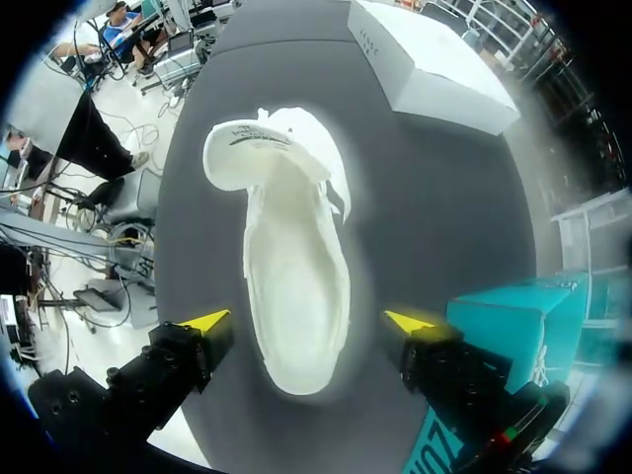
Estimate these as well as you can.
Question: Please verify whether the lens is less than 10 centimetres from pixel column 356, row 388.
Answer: No.

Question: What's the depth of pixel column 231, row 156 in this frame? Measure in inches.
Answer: About 4 inches.

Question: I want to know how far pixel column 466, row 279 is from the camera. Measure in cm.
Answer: About 24 centimetres.

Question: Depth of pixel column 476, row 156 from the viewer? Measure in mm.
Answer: About 269 millimetres.

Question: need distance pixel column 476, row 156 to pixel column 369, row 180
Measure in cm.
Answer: About 24 centimetres.

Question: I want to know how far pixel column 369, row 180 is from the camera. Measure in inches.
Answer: About 10 inches.

